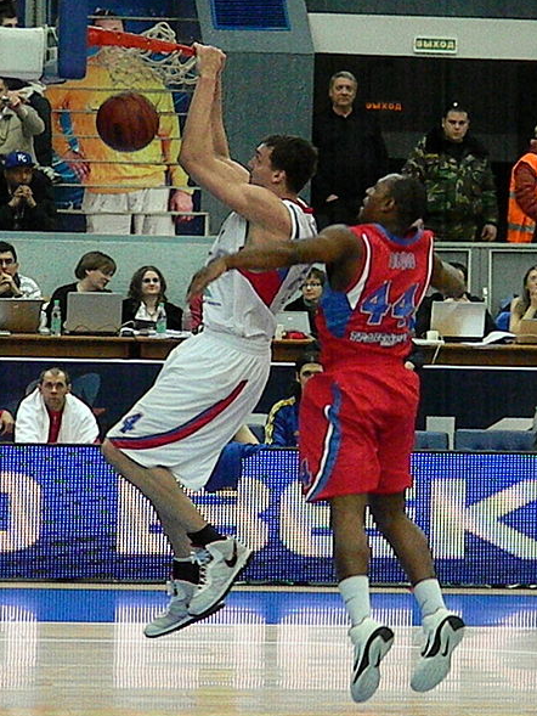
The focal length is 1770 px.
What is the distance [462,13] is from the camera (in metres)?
19.8

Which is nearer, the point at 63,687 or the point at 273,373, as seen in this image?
the point at 63,687

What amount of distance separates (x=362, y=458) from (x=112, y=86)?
10.4 meters

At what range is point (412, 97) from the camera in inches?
822

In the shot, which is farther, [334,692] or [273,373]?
[273,373]

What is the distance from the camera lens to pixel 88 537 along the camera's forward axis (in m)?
11.6

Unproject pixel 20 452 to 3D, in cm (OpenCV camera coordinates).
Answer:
(-161, 61, 1142)

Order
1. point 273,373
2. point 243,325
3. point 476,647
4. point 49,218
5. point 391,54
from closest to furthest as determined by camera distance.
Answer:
1. point 243,325
2. point 476,647
3. point 273,373
4. point 49,218
5. point 391,54

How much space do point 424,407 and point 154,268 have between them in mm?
2543

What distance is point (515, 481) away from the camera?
1173 cm

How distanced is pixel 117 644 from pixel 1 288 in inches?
199

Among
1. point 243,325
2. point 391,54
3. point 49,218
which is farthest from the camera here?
point 391,54

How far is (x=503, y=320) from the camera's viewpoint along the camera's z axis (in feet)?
47.9

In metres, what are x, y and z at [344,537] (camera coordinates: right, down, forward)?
(0.31, 0.72, 7.12)

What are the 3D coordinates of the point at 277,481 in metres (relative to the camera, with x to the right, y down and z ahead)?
(0.06, 0.81, 11.60)

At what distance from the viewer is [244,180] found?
772cm

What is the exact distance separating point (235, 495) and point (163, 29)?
577 cm

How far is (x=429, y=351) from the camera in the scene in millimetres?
13413

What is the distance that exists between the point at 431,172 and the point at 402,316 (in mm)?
8832

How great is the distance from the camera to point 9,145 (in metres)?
15.7

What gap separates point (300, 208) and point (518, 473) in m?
4.59

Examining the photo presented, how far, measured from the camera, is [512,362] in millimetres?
13561
